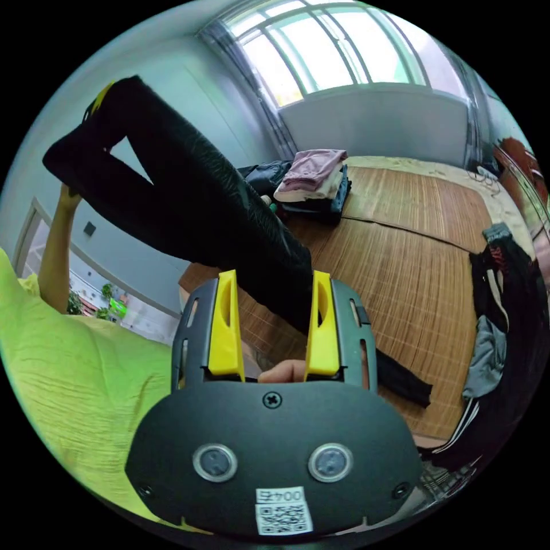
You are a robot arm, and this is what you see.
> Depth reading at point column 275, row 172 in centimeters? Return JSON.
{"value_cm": 71.7}
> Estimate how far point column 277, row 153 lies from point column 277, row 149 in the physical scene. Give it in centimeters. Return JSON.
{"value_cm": 7.2}
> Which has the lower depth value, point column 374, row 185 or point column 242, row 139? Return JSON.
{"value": "point column 374, row 185"}
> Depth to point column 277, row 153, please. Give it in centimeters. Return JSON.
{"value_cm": 183.9}
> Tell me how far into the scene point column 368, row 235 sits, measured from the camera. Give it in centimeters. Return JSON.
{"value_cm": 55.2}
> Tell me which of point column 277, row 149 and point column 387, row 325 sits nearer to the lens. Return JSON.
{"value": "point column 387, row 325"}
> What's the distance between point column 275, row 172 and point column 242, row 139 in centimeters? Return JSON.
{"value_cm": 134.0}
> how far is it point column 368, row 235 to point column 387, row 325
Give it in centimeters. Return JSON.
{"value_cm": 35.4}
